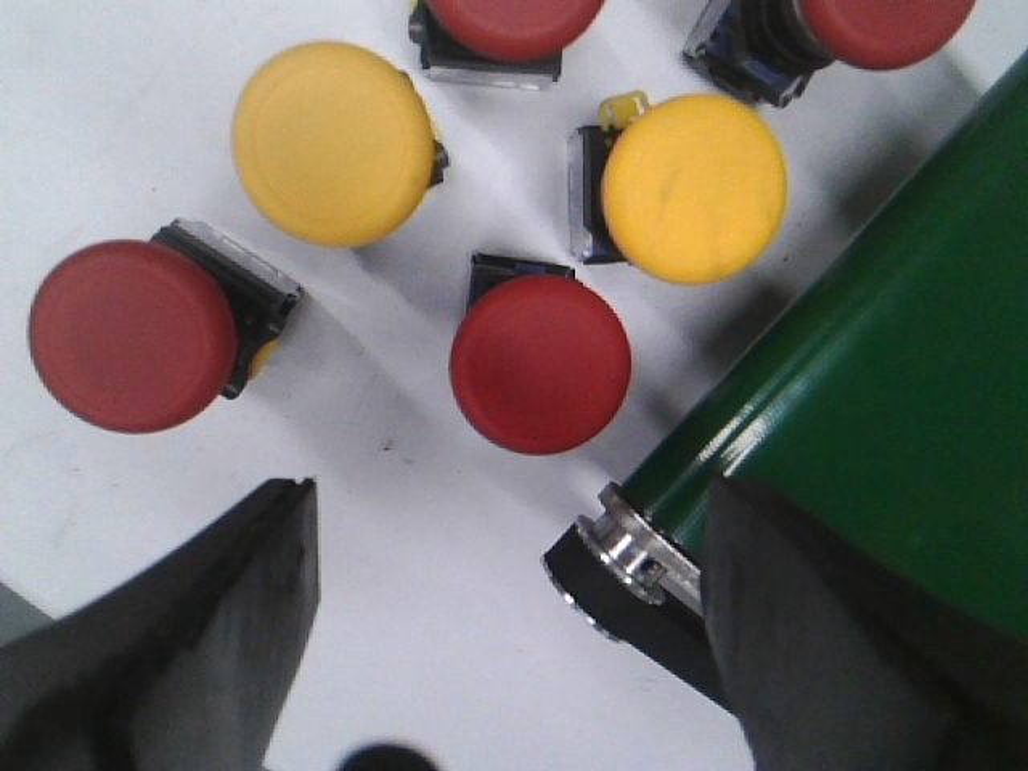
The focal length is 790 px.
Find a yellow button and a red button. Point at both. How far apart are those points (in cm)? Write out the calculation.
Yellow button: pixel (333, 143), depth ≈ 15.2 cm
Red button: pixel (134, 344), depth ≈ 15.6 cm
Gap across the image ≈ 5.6 cm
Depth gap = 15.6 - 15.2 = 0.4 cm
Distance = sqrt(gap across the image^2 + depth gap^2) = sqrt(5.6^2 + 0.4^2) = 5.6 cm
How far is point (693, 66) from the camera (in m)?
0.229
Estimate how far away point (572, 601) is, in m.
0.181
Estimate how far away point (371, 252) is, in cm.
23.1
